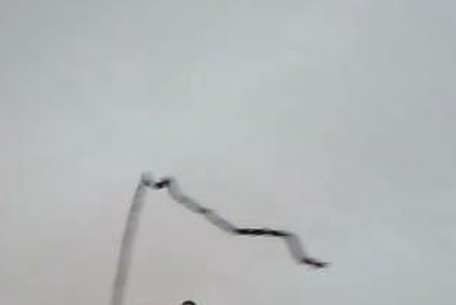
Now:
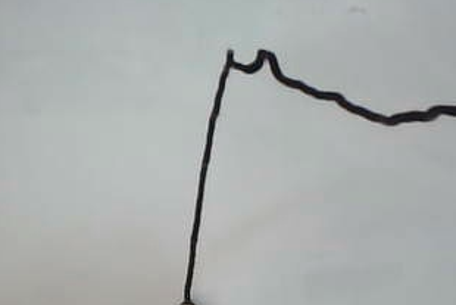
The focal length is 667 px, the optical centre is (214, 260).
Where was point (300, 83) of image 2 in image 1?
[187, 199]
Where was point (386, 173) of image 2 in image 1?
[233, 262]
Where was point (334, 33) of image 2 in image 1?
[205, 176]
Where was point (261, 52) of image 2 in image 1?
[162, 178]
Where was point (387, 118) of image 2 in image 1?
[234, 230]
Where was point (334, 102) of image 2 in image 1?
[204, 216]
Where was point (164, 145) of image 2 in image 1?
[98, 222]
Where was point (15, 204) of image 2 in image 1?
out of view
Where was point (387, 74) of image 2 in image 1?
[234, 206]
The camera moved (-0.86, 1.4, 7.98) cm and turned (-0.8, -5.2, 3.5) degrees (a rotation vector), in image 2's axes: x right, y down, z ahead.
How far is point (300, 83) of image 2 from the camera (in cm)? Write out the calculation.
Same point in image 1: (187, 199)
Lens distortion: small
Without the rotation = (187, 199) rotated by (0.8, 5.2, -3.5) degrees = (244, 189)
Disparity in y = 189 - 83 = 106 px
Pixels from centre = 189 - 260 = -71 px
Depth = (focal length × move down - pixels from centre × move ahead) / disparity = (667 × 1.4 - (-71) × 7.98) / 106 = (933.8 - (-566.58)) / 106 = 1500.38 / 106 = 14.2 cm
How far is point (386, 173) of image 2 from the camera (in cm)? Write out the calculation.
Same point in image 1: (233, 262)
Lens distortion: small
Without the rotation = (233, 262) rotated by (0.8, 5.2, -3.5) degrees = (294, 250)
Disparity in x = 294 - 386 = -92 px
Pixels from centre = 294 - 214 = 80 px
Depth = (focal length × move right - pixels from centre × move ahead) / disparity = (667 × (-0.86) - 80 × 7.98) / (-92) = (-573.62 - 638.4) / (-92) = -1212.02 / (-92) = 13.2 cm
